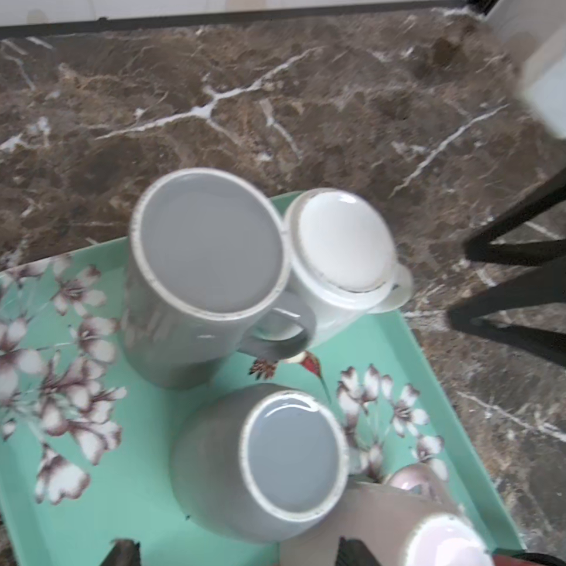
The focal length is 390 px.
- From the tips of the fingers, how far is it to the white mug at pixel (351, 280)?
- Approx. 7.1 in.
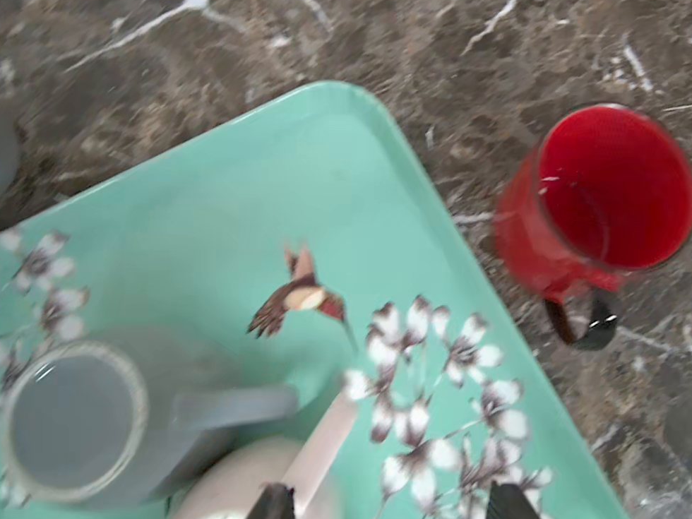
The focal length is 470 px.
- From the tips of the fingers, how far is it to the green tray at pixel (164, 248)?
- Approx. 9.9 in.
